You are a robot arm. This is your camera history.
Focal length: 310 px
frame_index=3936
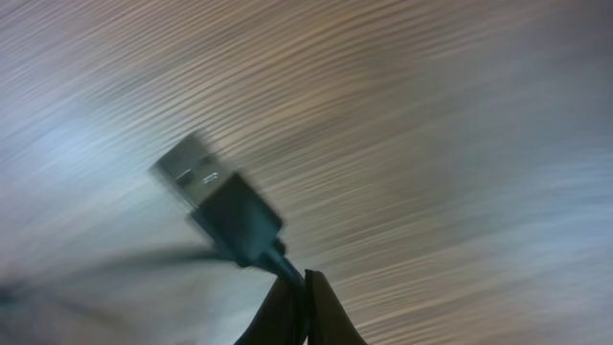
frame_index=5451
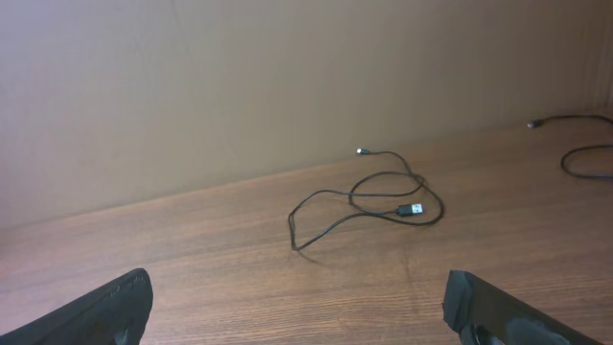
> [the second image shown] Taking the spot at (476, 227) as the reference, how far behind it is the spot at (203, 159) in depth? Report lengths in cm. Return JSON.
{"answer_cm": 29.7}
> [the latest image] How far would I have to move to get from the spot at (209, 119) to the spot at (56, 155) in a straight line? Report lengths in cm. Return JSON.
{"answer_cm": 36.0}
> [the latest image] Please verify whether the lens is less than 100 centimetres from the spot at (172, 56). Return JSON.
{"answer": true}
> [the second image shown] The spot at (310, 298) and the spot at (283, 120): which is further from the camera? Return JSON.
{"answer": "spot at (283, 120)"}
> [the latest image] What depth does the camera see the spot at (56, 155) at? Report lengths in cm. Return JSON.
{"answer_cm": 67.1}
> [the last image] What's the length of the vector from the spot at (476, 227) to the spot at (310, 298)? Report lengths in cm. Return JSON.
{"answer_cm": 21.1}
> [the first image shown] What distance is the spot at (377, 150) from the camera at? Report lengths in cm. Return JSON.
{"answer_cm": 15.4}
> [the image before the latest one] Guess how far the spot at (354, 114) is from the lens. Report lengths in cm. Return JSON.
{"answer_cm": 15.1}
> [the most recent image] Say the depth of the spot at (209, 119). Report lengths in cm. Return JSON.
{"answer_cm": 62.2}
